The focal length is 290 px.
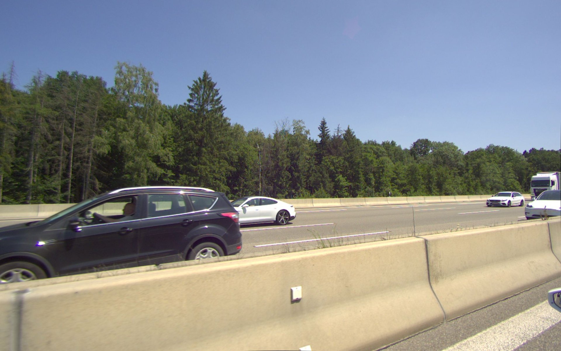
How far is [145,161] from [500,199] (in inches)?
1638

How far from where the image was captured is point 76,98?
50646mm

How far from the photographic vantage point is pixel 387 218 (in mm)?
15185

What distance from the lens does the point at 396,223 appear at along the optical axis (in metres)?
13.2

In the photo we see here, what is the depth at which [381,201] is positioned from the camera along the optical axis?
32398 millimetres

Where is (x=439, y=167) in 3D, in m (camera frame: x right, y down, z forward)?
(42.12, -2.60, 77.53)

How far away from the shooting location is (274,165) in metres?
57.1

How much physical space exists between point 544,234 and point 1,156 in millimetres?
52526

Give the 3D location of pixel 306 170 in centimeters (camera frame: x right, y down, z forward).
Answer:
(616, -163, 7412)

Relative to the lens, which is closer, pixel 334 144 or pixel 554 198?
pixel 554 198

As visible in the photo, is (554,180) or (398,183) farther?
(398,183)

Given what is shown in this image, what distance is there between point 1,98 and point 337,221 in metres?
48.5

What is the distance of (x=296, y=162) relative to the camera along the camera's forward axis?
6099 cm

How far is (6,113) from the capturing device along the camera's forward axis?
3763 cm

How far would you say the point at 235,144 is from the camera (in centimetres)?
6333

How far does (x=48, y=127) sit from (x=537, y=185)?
73480 millimetres

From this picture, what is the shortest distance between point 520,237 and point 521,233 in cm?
9

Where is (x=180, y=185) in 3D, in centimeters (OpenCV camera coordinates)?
(-1717, 125, 4846)

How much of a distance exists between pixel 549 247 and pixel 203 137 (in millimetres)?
46562

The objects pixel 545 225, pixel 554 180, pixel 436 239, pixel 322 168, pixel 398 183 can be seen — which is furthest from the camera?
pixel 398 183

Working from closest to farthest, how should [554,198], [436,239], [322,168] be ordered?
[436,239], [554,198], [322,168]

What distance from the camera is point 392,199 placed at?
3396 centimetres
